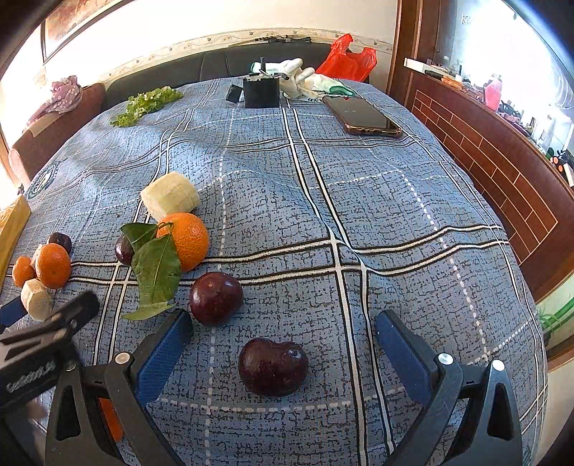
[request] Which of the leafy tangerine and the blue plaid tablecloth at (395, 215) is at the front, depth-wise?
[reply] Between the blue plaid tablecloth and the leafy tangerine, the nearer to the camera turns out to be the leafy tangerine.
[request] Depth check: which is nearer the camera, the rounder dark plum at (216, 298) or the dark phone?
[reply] Between the rounder dark plum at (216, 298) and the dark phone, the one closer to the camera is the rounder dark plum.
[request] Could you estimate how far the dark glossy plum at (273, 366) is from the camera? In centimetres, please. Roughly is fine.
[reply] The depth of the dark glossy plum at (273, 366) is 8 cm.
